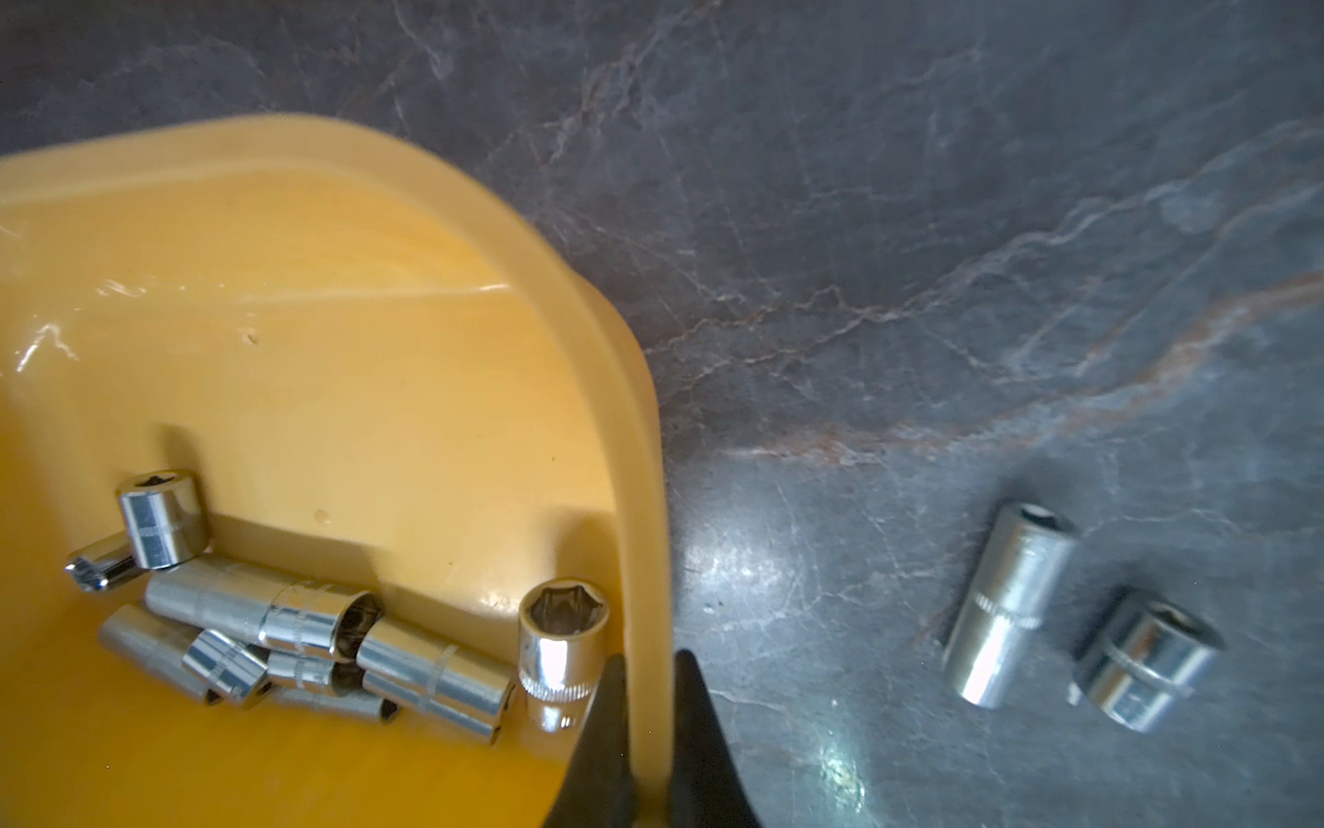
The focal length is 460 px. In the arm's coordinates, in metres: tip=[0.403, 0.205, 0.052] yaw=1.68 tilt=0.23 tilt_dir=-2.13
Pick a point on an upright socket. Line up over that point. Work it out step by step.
Upright socket: pixel (563, 649)
Spot straight below the gripper: (679, 549)
Error right in the picture ≈ -0.025 m
Error up in the picture ≈ -0.010 m
Picture right, in the arm's axes = (cos(yaw), sin(yaw)) = (cos(1.68), sin(1.68)) = (-0.109, 0.994)
Picture up, in the arm's axes = (-sin(yaw), cos(yaw)) = (-0.994, -0.109)
Move = error right × picture right + error up × picture up = -0.025 × (-0.109, 0.994) + (-0.010) × (-0.994, -0.109) = (0.013, -0.024) m
Goal = tip + move = (0.403, 0.205) + (0.013, -0.024) = (0.416, 0.181) m
Distance to move = √(0.013² + (-0.024)²) = 0.027 m
Lined up before the move (within 0.02 m)? 0.027 ≥ 0.02, so no
